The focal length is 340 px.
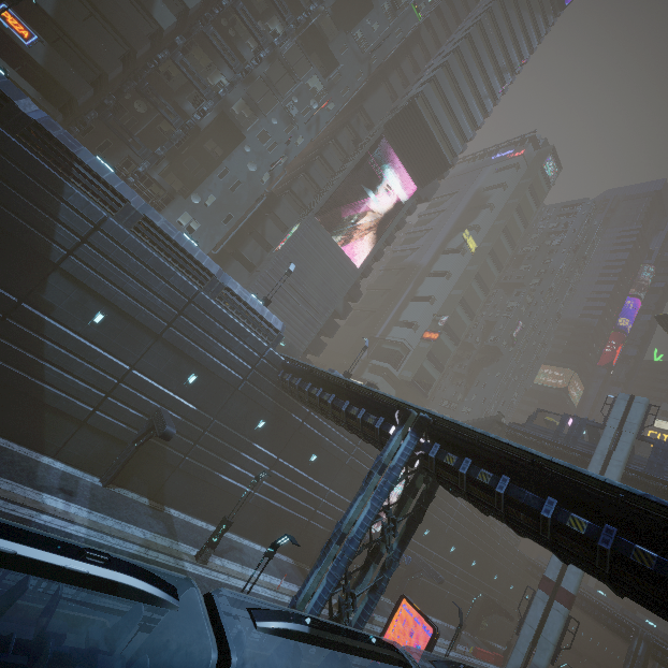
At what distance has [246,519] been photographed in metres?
25.1

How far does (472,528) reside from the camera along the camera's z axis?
40814mm

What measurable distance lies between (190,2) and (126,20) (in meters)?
5.59

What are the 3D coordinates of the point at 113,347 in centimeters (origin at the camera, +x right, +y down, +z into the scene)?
(-1245, 76, 1946)

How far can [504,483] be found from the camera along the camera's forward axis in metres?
10.5

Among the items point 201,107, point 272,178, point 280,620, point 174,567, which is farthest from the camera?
point 272,178

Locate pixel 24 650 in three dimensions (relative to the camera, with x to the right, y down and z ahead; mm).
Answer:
(-5214, 5329, 5825)

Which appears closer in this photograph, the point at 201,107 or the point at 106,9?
the point at 106,9

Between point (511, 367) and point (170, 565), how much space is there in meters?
66.8

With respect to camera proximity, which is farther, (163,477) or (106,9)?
(106,9)

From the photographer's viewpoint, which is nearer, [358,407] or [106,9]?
[358,407]

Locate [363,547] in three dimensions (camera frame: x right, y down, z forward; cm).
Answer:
(112, 803, 1296)

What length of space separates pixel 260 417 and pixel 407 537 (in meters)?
13.7

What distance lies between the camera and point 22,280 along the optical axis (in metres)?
17.1

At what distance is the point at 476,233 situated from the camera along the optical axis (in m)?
65.7

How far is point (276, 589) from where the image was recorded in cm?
2129

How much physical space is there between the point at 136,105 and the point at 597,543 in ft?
129

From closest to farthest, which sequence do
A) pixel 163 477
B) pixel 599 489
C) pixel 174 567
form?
pixel 599 489 → pixel 174 567 → pixel 163 477

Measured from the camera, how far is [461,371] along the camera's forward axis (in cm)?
7273

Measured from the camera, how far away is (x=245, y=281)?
37.0m

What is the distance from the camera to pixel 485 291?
64677mm

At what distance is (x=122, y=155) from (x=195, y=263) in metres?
15.6

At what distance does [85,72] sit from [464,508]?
53.2 m
